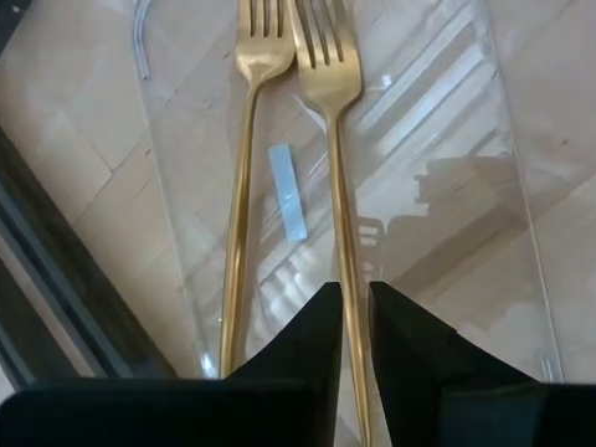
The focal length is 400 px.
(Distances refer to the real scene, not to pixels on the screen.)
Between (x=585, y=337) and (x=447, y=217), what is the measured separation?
0.062m

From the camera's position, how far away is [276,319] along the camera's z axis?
17.5cm

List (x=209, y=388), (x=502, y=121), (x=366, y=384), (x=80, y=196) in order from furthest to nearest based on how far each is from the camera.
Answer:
(x=80, y=196) > (x=366, y=384) > (x=502, y=121) > (x=209, y=388)

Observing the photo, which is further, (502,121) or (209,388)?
(502,121)

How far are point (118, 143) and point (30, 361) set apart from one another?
4.84 inches

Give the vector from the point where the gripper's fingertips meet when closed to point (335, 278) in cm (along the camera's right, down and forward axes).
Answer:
(0.1, 0.2, 5.5)

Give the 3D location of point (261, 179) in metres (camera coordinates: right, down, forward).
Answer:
(-0.015, -0.019, 0.172)

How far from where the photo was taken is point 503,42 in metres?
0.136

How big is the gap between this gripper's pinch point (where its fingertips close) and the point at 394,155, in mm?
67

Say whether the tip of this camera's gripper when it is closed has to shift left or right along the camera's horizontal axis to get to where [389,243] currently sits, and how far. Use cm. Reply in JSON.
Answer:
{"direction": "right", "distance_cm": 2.1}

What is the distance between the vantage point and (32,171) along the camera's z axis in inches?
8.71

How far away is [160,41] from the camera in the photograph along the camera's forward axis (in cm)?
18.6

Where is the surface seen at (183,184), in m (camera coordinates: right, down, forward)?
(-0.052, -0.018, 0.187)

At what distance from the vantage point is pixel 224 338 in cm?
18.2

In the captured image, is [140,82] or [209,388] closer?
[209,388]

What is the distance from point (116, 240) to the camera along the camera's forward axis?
204 mm

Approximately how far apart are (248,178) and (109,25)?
0.105 m

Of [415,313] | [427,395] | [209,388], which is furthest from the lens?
[415,313]

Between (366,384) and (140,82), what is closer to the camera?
(366,384)

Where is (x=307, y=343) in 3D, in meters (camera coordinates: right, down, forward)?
(0.002, 0.021, 0.069)

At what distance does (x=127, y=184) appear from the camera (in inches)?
7.84

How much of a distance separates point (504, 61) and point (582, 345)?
0.103 m

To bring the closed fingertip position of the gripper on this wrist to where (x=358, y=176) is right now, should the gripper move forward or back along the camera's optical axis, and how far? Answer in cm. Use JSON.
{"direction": "forward", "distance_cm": 4.9}

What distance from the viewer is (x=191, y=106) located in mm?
182

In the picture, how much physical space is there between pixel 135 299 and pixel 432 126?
160 millimetres

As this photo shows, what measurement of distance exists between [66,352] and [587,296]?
0.249 m

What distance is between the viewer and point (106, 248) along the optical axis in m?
0.207
